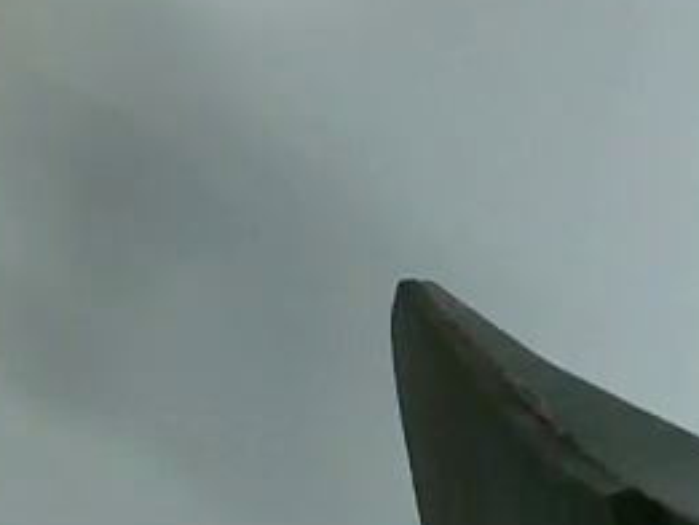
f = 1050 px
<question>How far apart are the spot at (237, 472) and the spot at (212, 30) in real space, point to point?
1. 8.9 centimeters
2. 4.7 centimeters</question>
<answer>1</answer>
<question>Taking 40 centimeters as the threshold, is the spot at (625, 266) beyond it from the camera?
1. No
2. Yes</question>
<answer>1</answer>
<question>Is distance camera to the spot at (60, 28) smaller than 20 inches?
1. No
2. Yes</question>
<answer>2</answer>
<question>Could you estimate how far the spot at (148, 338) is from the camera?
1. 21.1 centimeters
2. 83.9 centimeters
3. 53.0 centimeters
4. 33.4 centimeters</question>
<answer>1</answer>
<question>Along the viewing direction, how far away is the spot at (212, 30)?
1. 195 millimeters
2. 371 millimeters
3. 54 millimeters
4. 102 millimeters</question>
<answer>1</answer>
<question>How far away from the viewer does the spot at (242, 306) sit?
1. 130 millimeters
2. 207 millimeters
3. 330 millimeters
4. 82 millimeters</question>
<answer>2</answer>
